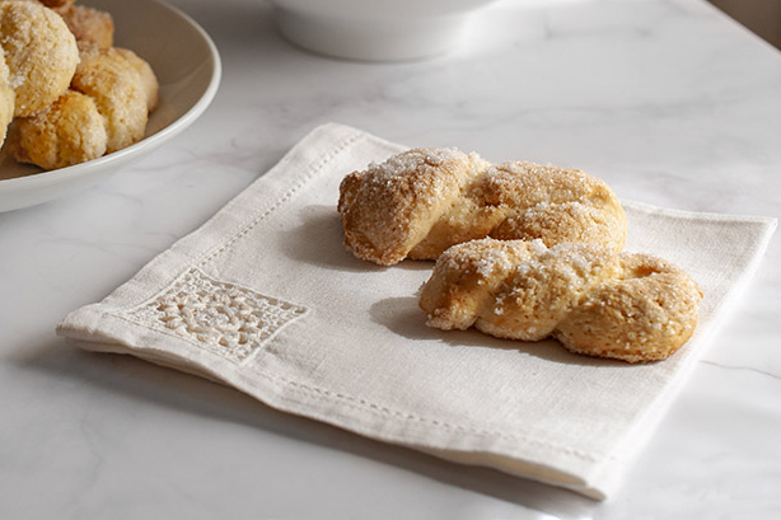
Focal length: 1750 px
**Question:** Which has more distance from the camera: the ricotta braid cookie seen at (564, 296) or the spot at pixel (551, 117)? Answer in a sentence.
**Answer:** As for the spot at pixel (551, 117) and the ricotta braid cookie seen at (564, 296), the farther away is the spot at pixel (551, 117).

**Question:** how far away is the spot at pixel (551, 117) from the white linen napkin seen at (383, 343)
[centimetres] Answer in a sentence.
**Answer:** The distance separating the white linen napkin seen at (383, 343) and the spot at pixel (551, 117) is roughly 18.3 cm.

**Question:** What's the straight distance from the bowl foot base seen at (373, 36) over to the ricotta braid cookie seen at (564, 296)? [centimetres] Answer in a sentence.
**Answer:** The actual distance between the bowl foot base seen at (373, 36) and the ricotta braid cookie seen at (564, 296) is close to 22.2 cm.

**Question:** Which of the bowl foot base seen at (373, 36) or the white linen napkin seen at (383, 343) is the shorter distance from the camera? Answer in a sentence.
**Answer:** Of the bowl foot base seen at (373, 36) and the white linen napkin seen at (383, 343), nearest the camera position is the white linen napkin.

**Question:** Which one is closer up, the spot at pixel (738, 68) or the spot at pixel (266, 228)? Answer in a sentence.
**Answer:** Of the two, the spot at pixel (738, 68) and the spot at pixel (266, 228), the one nearest the camera is the spot at pixel (266, 228).

